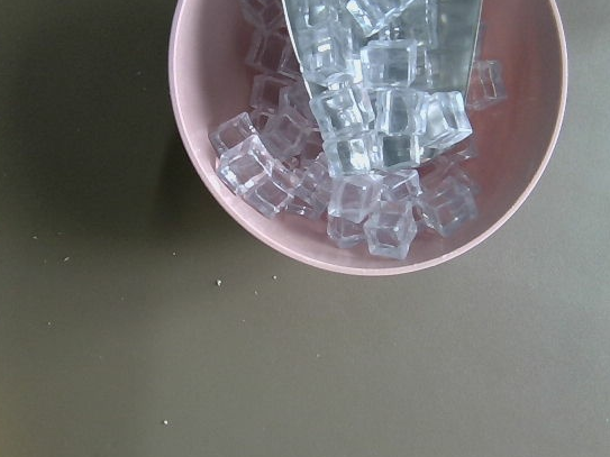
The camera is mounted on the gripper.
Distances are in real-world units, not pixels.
| the point at (313, 407) / the point at (519, 224) distance | 19 cm. |
| the point at (446, 305) range from camera | 37 cm. |
| depth reading for the point at (553, 317) | 38 cm. |
| Distance (the point at (445, 393), the point at (3, 73)) | 36 cm. |
| measured distance the point at (269, 60) to the point at (446, 305) | 21 cm. |
| the point at (269, 60) depth estimate | 31 cm. |
| camera range to the point at (3, 73) | 32 cm. |
